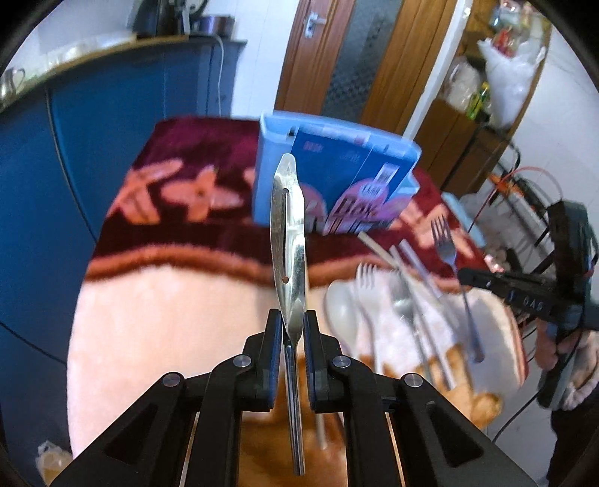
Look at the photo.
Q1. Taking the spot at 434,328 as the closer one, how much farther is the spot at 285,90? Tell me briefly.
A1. Looks like 95.6 cm.

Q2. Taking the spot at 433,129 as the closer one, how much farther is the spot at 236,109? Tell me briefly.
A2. Looks like 35.4 cm.

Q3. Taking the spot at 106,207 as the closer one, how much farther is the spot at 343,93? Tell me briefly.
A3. Looks like 61.6 cm.

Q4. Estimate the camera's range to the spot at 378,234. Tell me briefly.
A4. Its depth is about 28.1 cm.

